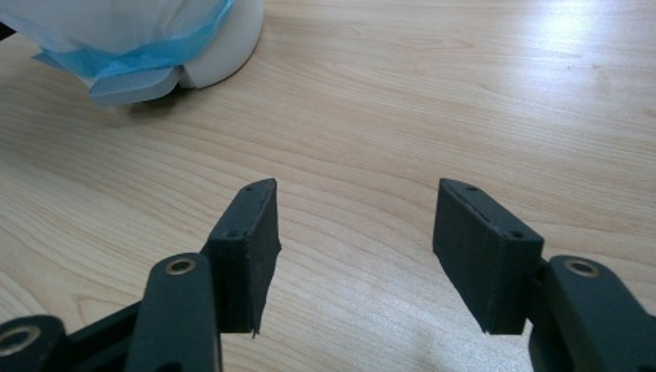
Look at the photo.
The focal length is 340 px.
Compute the depth of the spot at (534, 165) in camera coordinates. Tell me briefly. I'd estimate 18.5 cm.
Which is farther away in this picture, the spot at (262, 41) or the spot at (82, 220)? Tell me briefly. The spot at (262, 41) is the more distant one.
At what distance from the camera does the spot at (636, 258) appear? Tell me briefly. Maybe 14.6 cm.
how far away is the spot at (574, 214) from the camera in this shot
Tell me briefly. Around 16.3 cm.
Distance of the spot at (262, 41) relative to the spot at (574, 214)? Tell me briefly. My estimate is 29.0 cm.
How far does the camera sit from the spot at (542, 191)? Tell me briefly. Its depth is about 17.4 cm.
